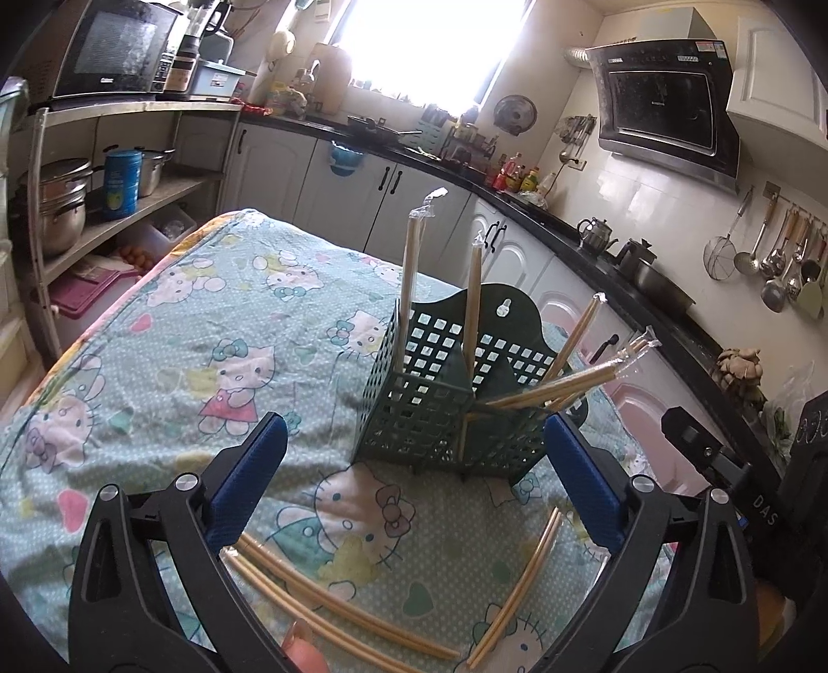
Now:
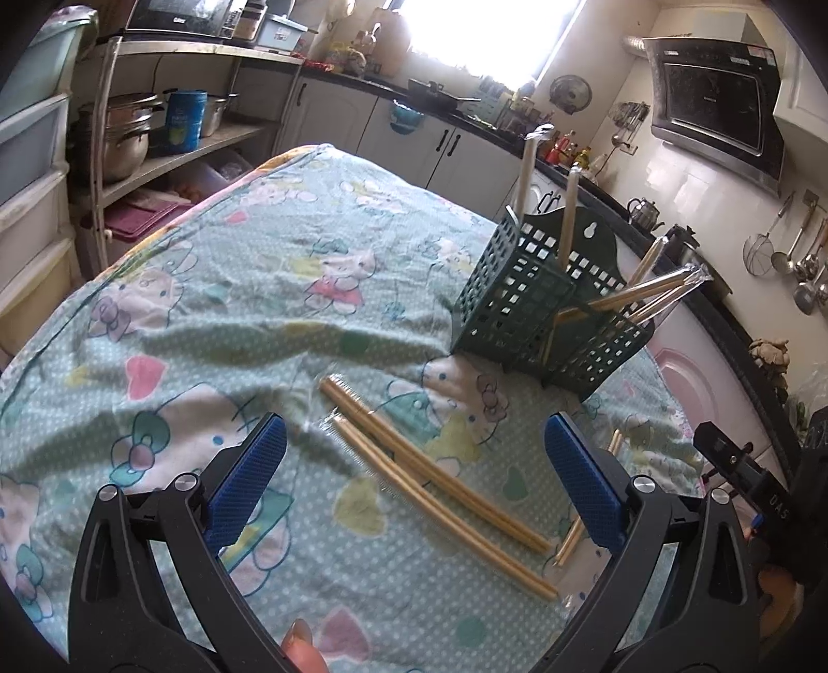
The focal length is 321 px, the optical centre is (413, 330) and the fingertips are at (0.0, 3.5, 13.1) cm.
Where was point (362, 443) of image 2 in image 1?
[253, 575]
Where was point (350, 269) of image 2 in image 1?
[246, 379]
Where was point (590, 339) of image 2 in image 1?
[507, 436]
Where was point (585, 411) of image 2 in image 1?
[514, 498]
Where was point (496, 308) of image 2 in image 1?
[394, 410]
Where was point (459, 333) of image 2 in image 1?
[357, 442]
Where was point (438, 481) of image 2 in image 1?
[330, 606]
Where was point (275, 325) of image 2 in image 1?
[167, 461]
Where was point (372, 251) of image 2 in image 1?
[272, 349]
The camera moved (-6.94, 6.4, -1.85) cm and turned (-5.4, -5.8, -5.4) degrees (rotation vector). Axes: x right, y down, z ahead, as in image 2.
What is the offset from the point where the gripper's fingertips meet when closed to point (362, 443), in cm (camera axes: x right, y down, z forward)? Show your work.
Same point in image 1: (253, 575)
Lens distortion: too large to triangulate
Depth ≈ 18.1 cm
Right of the camera ≈ -3.0 cm
Down from the camera ≈ 6.8 cm
From the fingertips = (right, down, depth) - fingertips = (-3.0, 6.8, 18.1) - (0.0, 3.5, 13.1) = (-3.0, 3.3, 5.0) cm
Between the fingers? no
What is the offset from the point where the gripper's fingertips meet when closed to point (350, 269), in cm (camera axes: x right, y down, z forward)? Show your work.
Same point in image 1: (246, 379)
Lens distortion: too large to triangulate
Depth ≈ 30.4 cm
Right of the camera ≈ -6.1 cm
Down from the camera ≈ -5.9 cm
From the fingertips = (right, down, depth) - fingertips = (-6.1, -5.9, 30.4) - (0.0, 3.5, 13.1) = (-6.1, -9.4, 17.3) cm
Between the fingers? no
